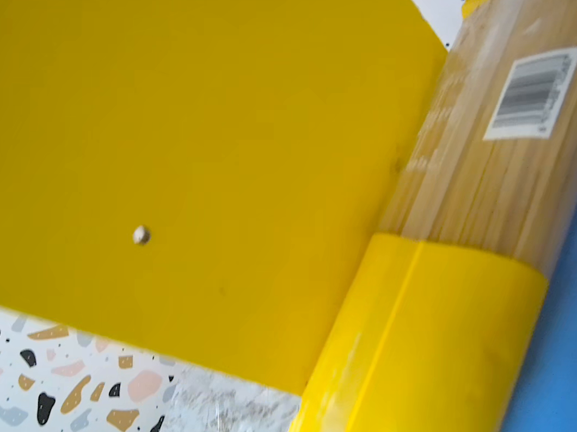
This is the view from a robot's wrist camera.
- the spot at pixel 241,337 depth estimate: 14.9 centimeters.
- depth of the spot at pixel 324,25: 16.9 centimeters.
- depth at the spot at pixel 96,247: 11.8 centimeters.
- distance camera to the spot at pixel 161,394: 68.5 centimeters.
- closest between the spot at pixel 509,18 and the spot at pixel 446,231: The spot at pixel 446,231.
